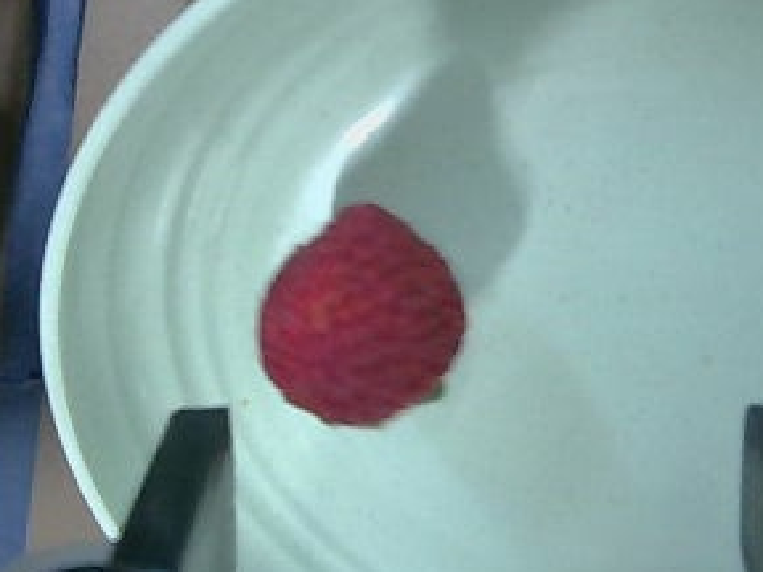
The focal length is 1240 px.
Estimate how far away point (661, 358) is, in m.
0.202
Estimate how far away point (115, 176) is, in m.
0.179
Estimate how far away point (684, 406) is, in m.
0.206
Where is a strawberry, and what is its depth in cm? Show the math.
Location: (364, 321)
Edge pixels: (296, 403), (429, 244)
Size in the image = sqrt((429 - 296)**2 + (403 - 244)**2) = 207 px
True size ~ 3.1 cm
Depth = focal length * true size / size in the image = 1240 * 3.1 / 207 = 18.6 cm
